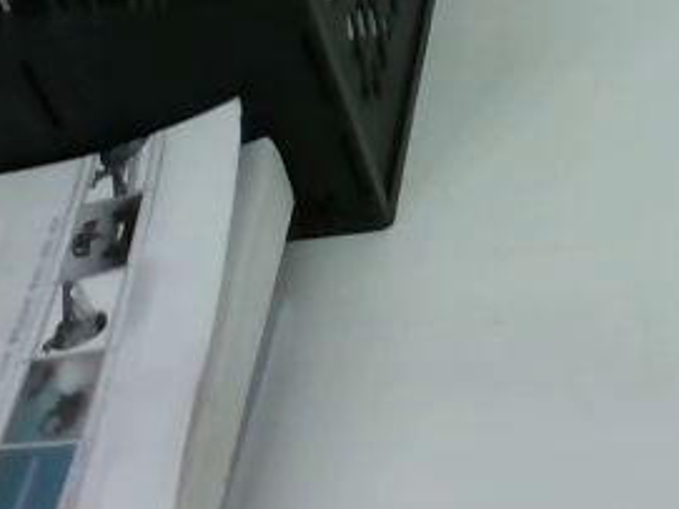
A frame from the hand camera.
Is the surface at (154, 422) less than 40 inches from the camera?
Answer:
yes
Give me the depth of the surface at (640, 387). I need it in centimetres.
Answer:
37.9 centimetres
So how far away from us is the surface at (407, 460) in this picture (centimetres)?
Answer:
38.2 centimetres
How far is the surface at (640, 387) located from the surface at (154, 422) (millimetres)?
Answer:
120 millimetres
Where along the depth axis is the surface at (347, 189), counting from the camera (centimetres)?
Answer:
43.0 centimetres
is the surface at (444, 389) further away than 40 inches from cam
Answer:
no
